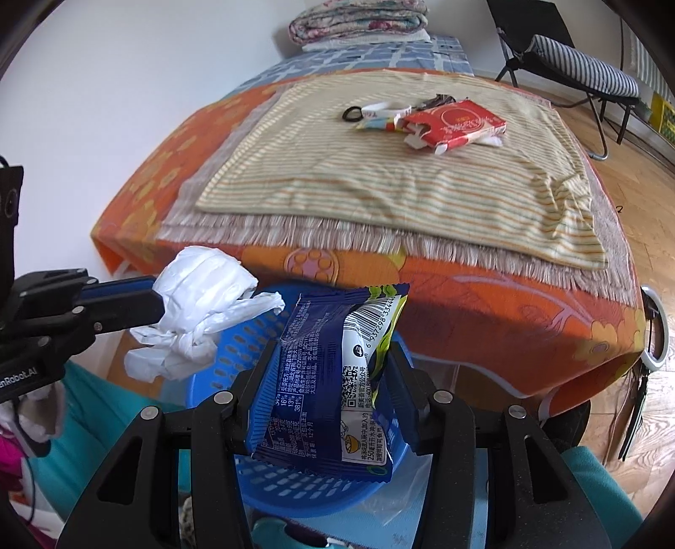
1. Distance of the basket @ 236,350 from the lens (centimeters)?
31.9 centimeters
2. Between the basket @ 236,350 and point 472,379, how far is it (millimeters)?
397 millimeters
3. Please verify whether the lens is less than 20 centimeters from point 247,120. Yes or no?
no
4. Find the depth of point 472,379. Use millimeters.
396 millimeters
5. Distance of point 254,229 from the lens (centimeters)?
27.3 centimeters
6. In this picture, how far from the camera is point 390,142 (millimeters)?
286 millimeters
